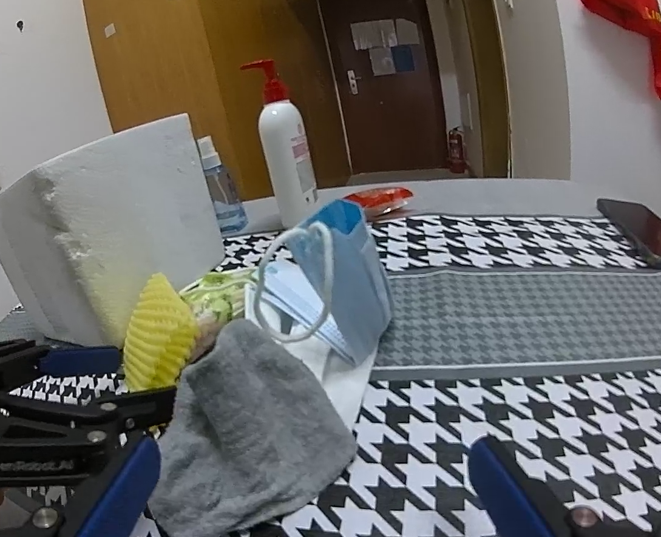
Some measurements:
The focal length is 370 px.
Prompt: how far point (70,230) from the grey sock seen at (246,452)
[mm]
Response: About 203 mm

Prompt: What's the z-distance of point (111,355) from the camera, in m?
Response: About 0.213 m

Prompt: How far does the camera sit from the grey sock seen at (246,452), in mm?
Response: About 124 mm

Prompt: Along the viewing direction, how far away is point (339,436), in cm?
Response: About 14.6 cm

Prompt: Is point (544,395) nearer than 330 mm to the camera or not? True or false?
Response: True

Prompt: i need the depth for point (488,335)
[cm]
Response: About 20.8 cm

